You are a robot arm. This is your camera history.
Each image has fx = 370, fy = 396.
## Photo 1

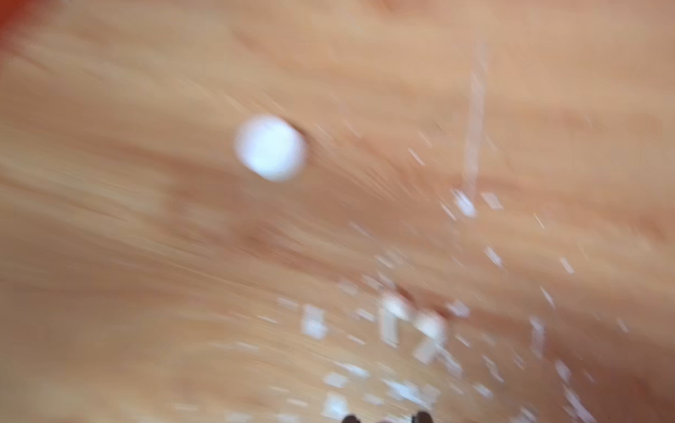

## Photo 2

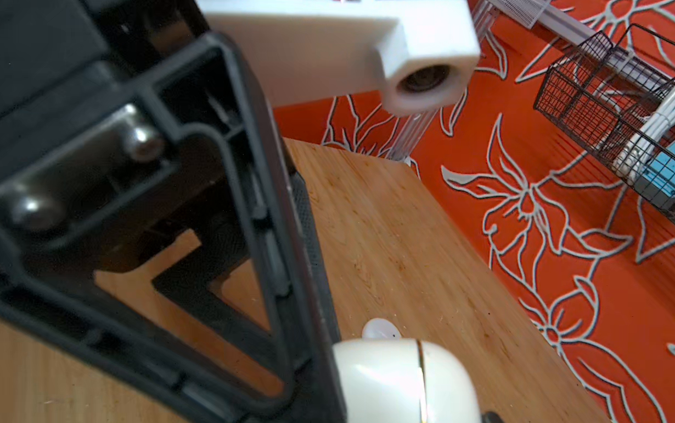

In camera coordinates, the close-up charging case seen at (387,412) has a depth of 7.8 cm.
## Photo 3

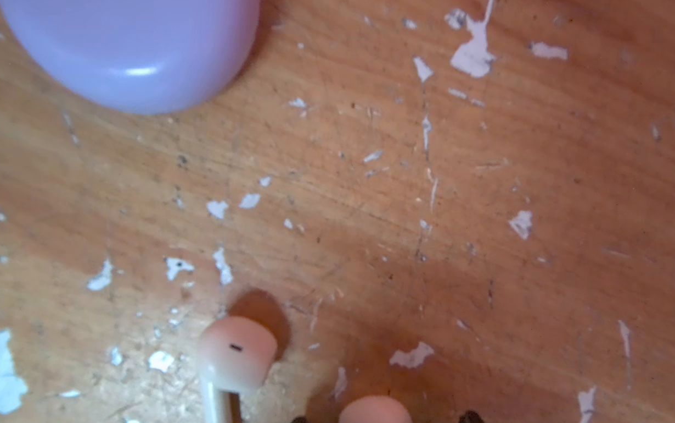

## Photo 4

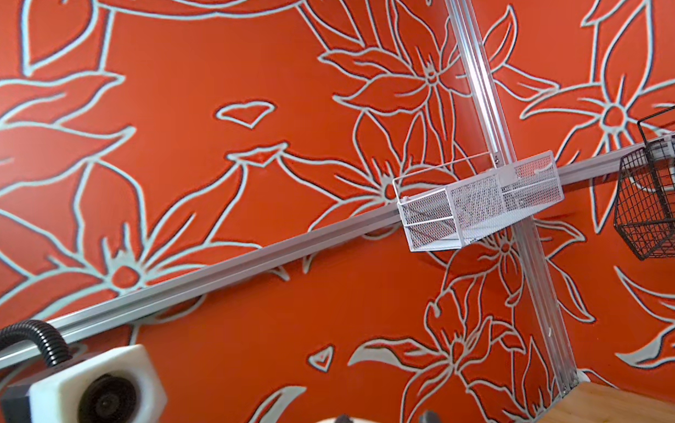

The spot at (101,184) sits 51.7 cm from the camera.
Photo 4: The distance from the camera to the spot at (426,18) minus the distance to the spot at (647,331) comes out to 18.3 cm.
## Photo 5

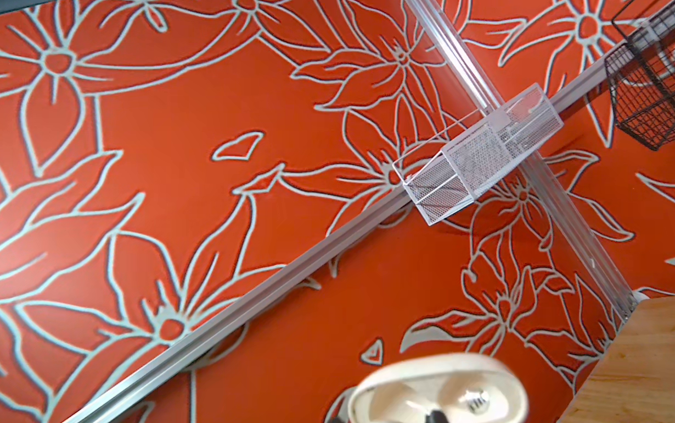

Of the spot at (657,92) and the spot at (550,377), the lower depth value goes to the spot at (657,92).
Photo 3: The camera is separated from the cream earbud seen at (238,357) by 8.7 cm.
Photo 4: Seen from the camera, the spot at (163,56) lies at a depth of 56.5 cm.
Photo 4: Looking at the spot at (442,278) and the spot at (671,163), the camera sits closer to the spot at (671,163).
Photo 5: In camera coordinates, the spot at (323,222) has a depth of 61.5 cm.
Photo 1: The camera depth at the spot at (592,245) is 24.3 cm.
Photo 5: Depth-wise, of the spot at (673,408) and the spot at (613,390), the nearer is the spot at (673,408).
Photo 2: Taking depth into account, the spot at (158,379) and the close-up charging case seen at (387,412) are 4.5 cm apart.
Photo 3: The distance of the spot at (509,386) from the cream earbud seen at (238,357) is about 7.2 cm.
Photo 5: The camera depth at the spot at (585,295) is 69.2 cm.
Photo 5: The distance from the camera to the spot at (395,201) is 63.6 cm.
